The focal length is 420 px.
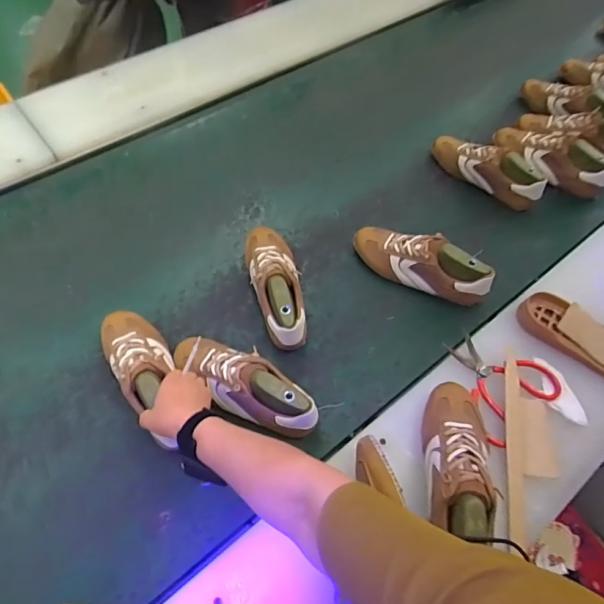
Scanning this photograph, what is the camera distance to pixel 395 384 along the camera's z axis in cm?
72.7

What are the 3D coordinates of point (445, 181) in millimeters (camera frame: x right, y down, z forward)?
(339, -285, 998)

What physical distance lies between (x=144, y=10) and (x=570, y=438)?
2122mm

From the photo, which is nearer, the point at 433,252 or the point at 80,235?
the point at 433,252

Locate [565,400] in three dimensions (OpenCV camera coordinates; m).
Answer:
(0.405, 0.151, 0.650)

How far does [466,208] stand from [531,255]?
0.175m

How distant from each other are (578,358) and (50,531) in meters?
0.845

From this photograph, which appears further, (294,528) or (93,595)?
(93,595)

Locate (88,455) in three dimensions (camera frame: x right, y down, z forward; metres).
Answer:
(-0.328, 0.236, 0.649)

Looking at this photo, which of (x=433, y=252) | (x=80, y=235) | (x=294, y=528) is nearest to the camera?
(x=294, y=528)

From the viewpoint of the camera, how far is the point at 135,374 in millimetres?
624

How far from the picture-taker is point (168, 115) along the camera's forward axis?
1.064 meters

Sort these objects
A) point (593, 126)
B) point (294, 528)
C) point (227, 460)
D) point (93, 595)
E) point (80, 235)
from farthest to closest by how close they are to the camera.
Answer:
1. point (593, 126)
2. point (80, 235)
3. point (93, 595)
4. point (227, 460)
5. point (294, 528)

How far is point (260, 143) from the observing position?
1.118 m

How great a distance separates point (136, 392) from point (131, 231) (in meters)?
0.409

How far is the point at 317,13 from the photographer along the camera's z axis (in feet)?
4.049

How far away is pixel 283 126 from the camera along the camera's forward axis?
113.1 cm

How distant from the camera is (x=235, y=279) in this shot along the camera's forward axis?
2.722ft

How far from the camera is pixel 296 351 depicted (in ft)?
2.494

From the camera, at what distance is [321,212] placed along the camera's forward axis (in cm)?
93.2

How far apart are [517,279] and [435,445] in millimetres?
535

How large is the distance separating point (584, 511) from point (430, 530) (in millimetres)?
703
